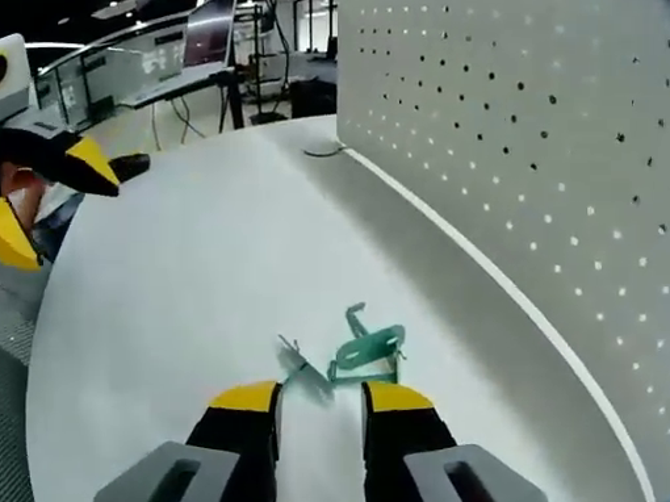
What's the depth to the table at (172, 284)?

19.6 cm.

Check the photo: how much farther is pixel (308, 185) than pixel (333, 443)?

18.9 cm.

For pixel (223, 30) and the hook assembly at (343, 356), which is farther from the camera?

Pixel (223, 30).

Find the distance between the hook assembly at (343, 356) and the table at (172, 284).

14.8 cm.

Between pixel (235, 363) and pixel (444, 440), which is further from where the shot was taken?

Pixel (235, 363).

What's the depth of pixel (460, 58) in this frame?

16.4 cm.

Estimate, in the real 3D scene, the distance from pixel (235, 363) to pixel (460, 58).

27.4 cm.

